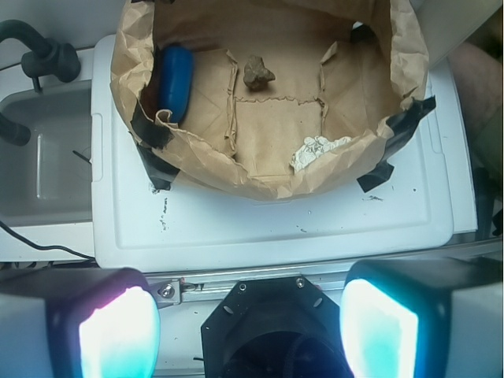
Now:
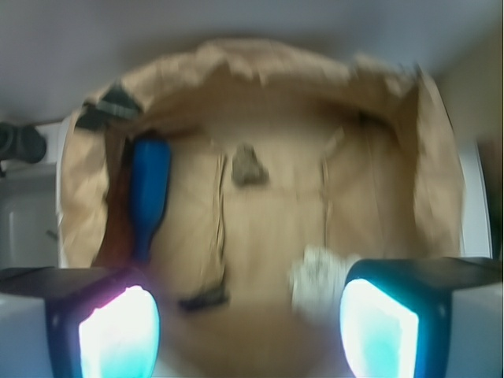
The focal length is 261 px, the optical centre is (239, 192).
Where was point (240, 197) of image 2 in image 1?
[250, 101]
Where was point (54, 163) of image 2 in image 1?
[89, 78]
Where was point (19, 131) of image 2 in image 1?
[61, 46]
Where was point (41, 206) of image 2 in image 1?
[68, 126]
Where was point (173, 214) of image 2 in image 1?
[193, 114]
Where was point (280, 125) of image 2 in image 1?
[285, 45]
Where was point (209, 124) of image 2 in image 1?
[226, 42]
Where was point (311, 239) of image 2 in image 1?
[310, 135]
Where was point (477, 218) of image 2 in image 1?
[452, 128]
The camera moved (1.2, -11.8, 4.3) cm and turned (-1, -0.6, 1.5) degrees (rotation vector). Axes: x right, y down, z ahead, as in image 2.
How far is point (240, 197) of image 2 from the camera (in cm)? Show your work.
In image 1: (250, 101)
Lens distortion: small
Corrected for the turn = (250, 101) rotated by (1, 0.6, -1.5) degrees = (250, 96)
Shift in y = 96 - 197 = -101 px
Pixels from centre = 96 - 192 = -96 px
Depth = (focal length × move down - pixels from centre × move ahead) / shift = (261 × (-11.8) - (-96) × 4.3) / (-101) = (-3079.8 - (-412.8)) / (-101) = -2667 / (-101) = 26.4 cm
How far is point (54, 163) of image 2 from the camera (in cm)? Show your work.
In image 1: (89, 78)
Lens distortion: too large to triangulate
Estimated depth ≈ 29.7 cm
